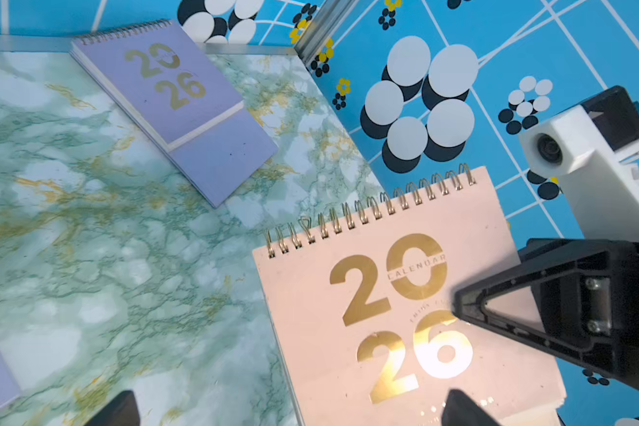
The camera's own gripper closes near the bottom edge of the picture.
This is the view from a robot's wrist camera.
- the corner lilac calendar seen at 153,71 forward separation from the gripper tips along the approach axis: 34.4 cm
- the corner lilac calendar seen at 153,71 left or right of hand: Left
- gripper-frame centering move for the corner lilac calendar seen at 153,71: Left by 14.9 cm, then up by 6.4 cm
